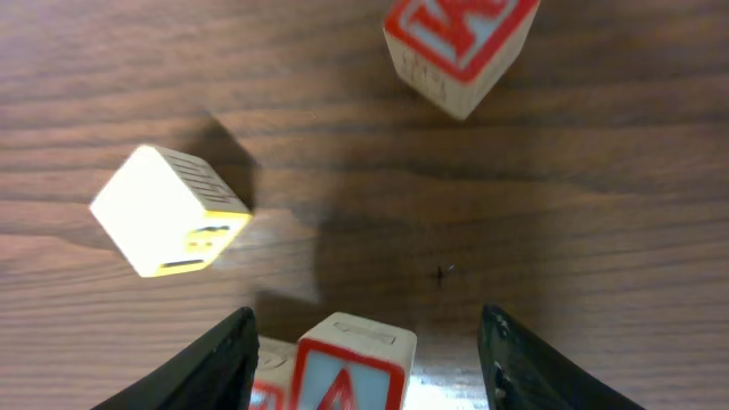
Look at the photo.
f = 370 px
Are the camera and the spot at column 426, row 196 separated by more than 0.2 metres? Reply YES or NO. NO
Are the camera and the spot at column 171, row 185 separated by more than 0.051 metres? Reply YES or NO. YES
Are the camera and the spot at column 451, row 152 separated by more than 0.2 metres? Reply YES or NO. NO
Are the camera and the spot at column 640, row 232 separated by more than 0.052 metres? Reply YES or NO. YES
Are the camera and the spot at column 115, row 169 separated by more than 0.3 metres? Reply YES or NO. NO
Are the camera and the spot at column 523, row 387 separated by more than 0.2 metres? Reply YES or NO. NO
